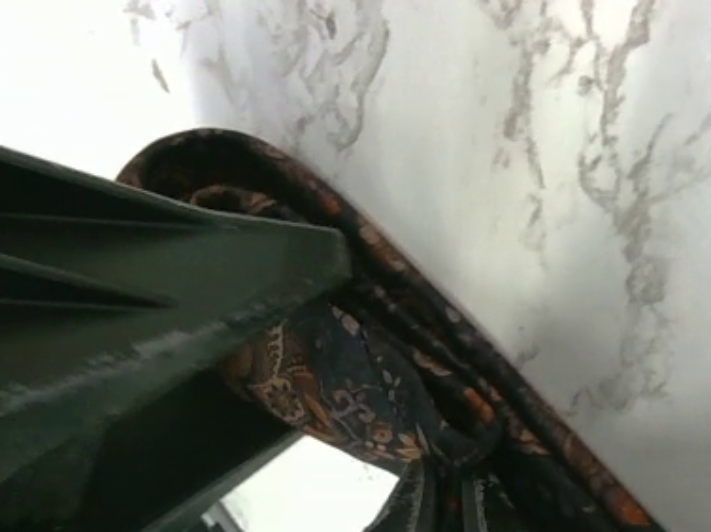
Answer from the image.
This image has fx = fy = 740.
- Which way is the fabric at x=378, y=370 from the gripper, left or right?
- left
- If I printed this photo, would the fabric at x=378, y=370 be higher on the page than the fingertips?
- yes
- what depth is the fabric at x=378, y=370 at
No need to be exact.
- 0.14 m
